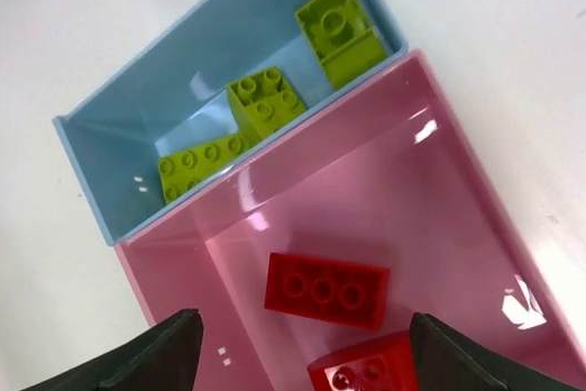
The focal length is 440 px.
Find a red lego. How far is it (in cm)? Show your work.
Location: (326, 289)
Edge pixels: (268, 280), (384, 300)
Span in the image = sqrt((384 - 268)**2 + (300 - 280)**2) = 118 px
Physical span ~ 6.5 cm
Distance = focal length * physical span / span in the image = 440 * 6.5 / 118 = 24.2 cm
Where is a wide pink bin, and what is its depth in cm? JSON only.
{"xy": [375, 182], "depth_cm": 24.5}
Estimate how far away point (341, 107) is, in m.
0.184
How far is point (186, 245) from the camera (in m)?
0.263
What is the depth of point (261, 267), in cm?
27.2
